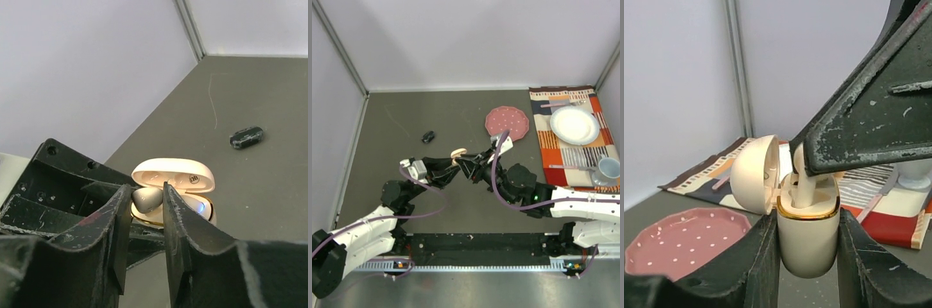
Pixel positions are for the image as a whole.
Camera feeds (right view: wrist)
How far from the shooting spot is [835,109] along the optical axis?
0.107 metres

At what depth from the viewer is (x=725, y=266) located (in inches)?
3.41

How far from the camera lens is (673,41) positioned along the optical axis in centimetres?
78.7

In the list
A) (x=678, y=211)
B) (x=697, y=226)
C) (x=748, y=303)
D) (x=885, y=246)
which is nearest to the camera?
(x=748, y=303)

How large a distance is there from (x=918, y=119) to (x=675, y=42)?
771 millimetres

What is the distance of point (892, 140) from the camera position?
10.8cm

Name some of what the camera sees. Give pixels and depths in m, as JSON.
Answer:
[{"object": "cream charging case", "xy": [806, 236], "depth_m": 0.112}]

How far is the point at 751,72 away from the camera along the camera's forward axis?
96.2 cm

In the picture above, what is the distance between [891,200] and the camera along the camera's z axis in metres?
0.625

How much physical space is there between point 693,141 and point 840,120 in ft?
2.628

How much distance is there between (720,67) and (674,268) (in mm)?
573

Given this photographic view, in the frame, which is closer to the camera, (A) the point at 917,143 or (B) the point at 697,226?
(A) the point at 917,143

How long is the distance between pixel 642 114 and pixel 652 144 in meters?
0.068

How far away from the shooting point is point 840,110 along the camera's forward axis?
10.7 cm

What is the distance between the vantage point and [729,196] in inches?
27.69

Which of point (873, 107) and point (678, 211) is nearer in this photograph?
point (873, 107)

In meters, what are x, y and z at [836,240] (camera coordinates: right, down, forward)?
(0.021, 0.031, 0.119)

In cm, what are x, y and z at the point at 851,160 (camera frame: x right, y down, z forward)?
(2.3, 0.2, 10.5)
